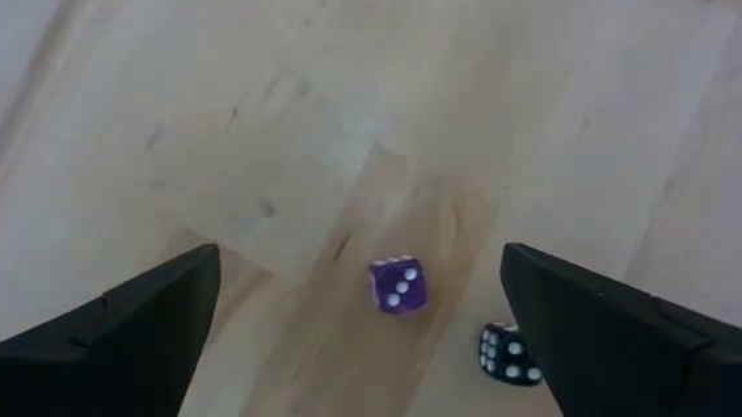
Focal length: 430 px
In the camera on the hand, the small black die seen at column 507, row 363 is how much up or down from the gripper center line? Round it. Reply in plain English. The up/down offset of the small black die seen at column 507, row 363 from the tool axis, in the gripper's frame, is 3 cm down.
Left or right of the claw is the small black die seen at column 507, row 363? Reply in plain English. The lateral correction needed for the small black die seen at column 507, row 363 is to the right.
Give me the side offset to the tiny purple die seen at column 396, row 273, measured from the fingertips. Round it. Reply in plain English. The left/right gap between the gripper fingers and the tiny purple die seen at column 396, row 273 measures 1 cm right.
